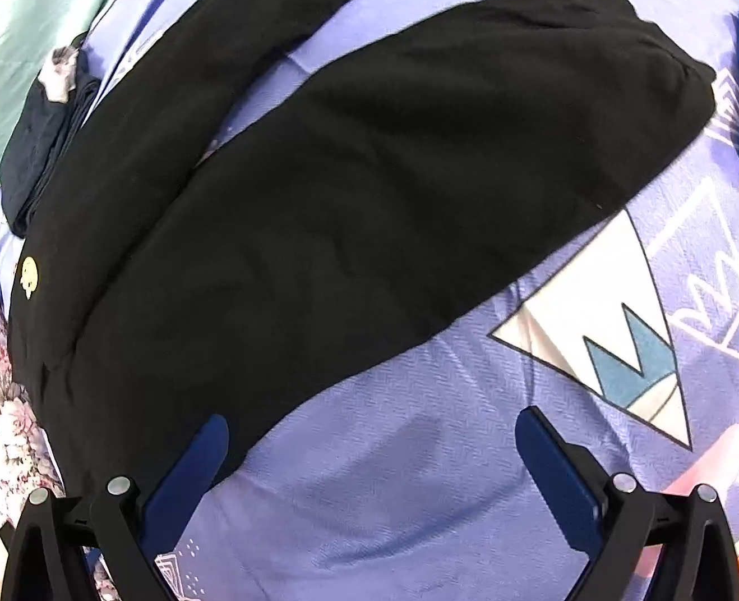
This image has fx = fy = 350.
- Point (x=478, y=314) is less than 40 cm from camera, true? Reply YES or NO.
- YES
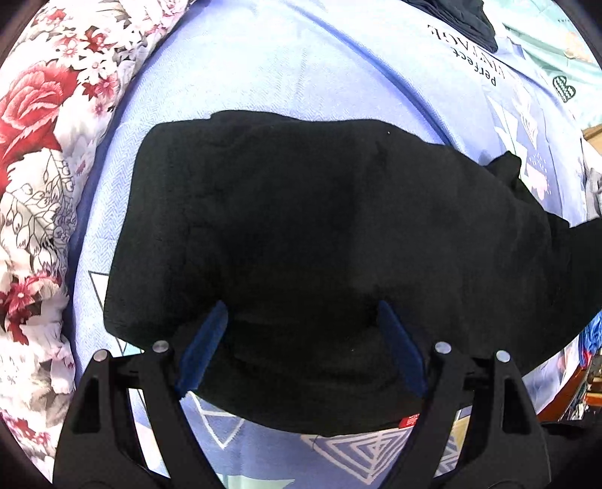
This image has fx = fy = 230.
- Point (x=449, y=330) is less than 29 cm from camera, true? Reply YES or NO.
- YES
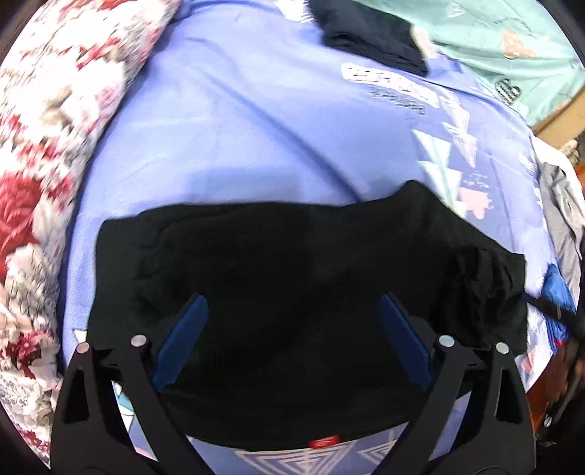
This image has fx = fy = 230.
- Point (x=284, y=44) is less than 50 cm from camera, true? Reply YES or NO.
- YES
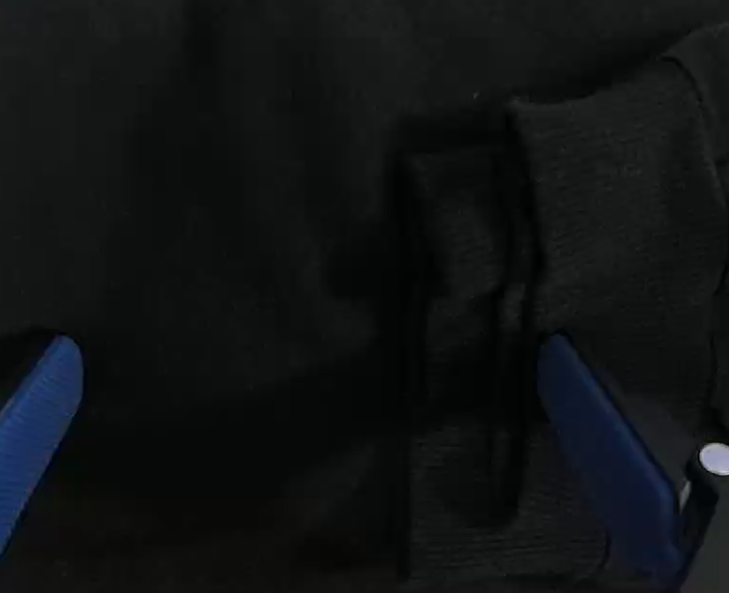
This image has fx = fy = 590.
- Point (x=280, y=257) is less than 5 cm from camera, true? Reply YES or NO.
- NO
